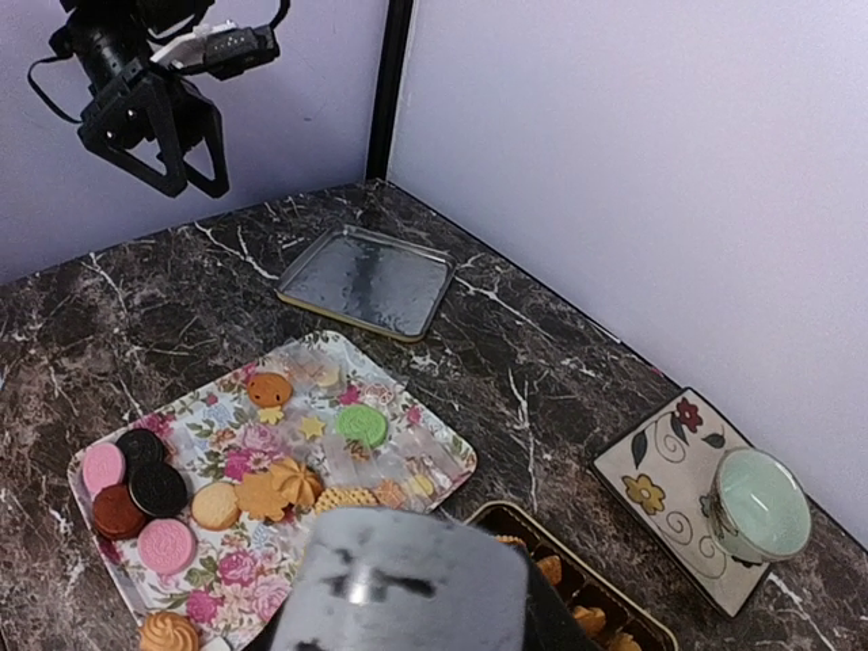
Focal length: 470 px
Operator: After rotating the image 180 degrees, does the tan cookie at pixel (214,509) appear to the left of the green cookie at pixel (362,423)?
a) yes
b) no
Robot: b
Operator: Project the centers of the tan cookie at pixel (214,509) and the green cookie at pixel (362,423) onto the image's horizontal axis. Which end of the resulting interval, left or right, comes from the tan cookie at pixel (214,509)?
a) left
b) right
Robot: a
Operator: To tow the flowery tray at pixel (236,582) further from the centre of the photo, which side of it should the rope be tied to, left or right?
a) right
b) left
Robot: b
